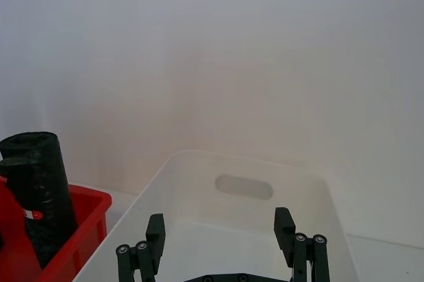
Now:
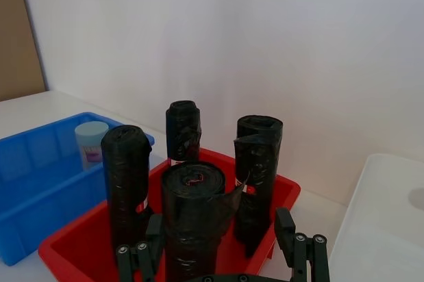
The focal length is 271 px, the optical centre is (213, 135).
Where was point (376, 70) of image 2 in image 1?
[168, 73]
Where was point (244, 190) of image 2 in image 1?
[30, 217]
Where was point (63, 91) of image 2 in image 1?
out of view
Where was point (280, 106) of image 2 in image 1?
[96, 116]
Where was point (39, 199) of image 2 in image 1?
out of view
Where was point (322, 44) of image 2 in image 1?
[117, 50]
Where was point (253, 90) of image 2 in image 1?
[65, 102]
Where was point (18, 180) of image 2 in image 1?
out of view
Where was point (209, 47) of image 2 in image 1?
[5, 58]
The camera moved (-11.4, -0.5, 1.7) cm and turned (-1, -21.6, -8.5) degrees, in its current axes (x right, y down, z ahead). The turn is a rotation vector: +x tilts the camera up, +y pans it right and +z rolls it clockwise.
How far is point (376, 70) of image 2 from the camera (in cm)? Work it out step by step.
In image 1: (168, 73)
Lens distortion: small
Corrected for the turn = (168, 73) rotated by (1, 21.6, 8.5) degrees = (281, 69)
Disparity in x = 281 - 376 = -95 px
Pixels from centre = 281 - 213 = 68 px
Depth = (focal length * move right - pixels from centre * move ahead) / disparity = (271 * (-11.4) - 68 * 1.7) / (-95) = (-3089.4 - 115.6) / (-95) = -3205 / (-95) = 33.7 cm
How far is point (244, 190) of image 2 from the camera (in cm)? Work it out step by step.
In image 1: (30, 217)
Lens distortion: small
Corrected for the turn = (30, 217) rotated by (1, 21.6, 8.5) degrees = (146, 183)
Disparity in x = 146 - 244 = -98 px
Pixels from centre = 146 - 213 = -67 px
Depth = (focal length * move right - pixels from centre * move ahead) / disparity = (271 * (-11.4) - (-67) * 1.7) / (-98) = (-3089.4 - (-113.9)) / (-98) = -2975.5 / (-98) = 30.4 cm
